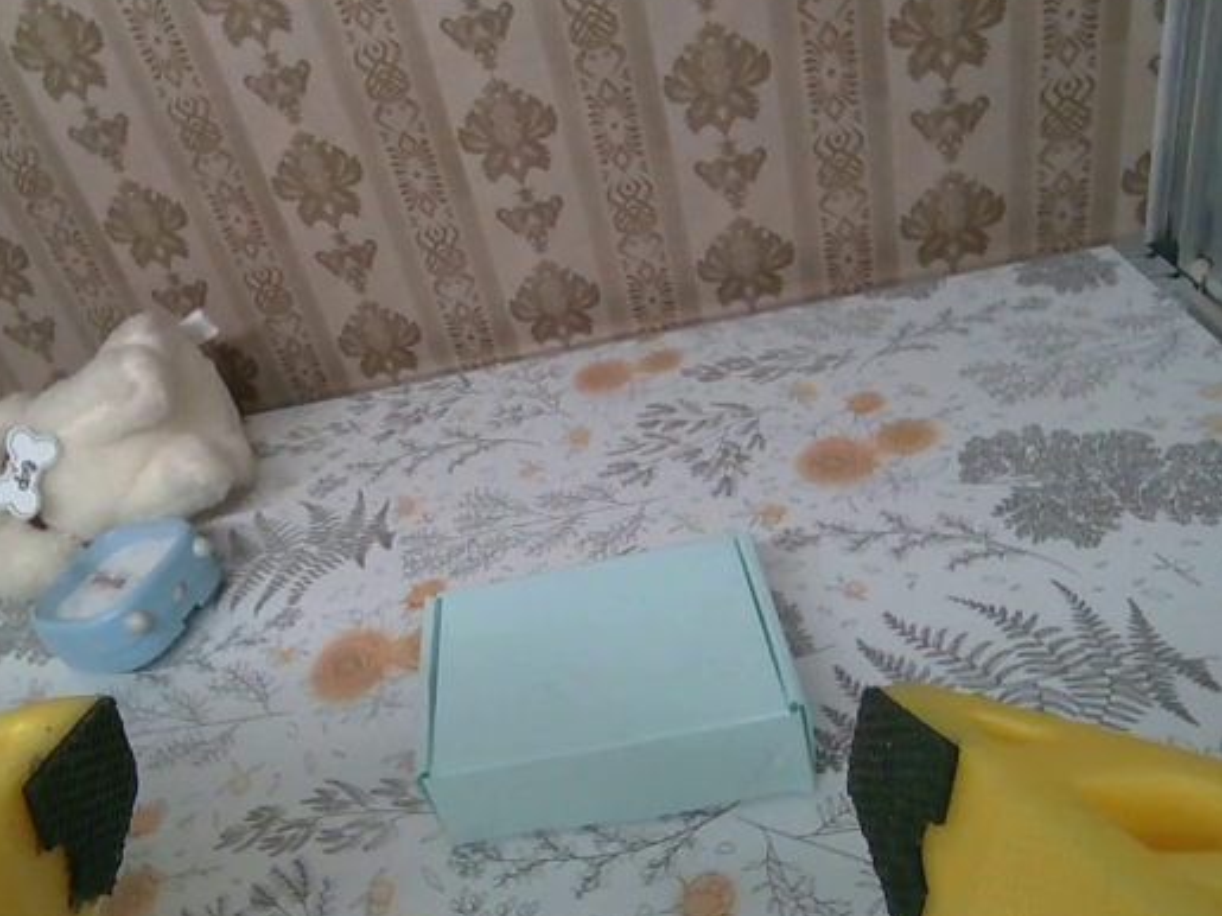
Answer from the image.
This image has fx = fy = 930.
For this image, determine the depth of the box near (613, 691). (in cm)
37.0 cm
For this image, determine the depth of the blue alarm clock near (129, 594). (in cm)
50.1 cm
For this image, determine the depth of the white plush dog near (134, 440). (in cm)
58.5 cm
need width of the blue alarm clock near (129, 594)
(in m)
0.098 m
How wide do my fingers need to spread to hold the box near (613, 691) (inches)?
4.2 in
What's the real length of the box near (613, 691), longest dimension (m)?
0.152 m
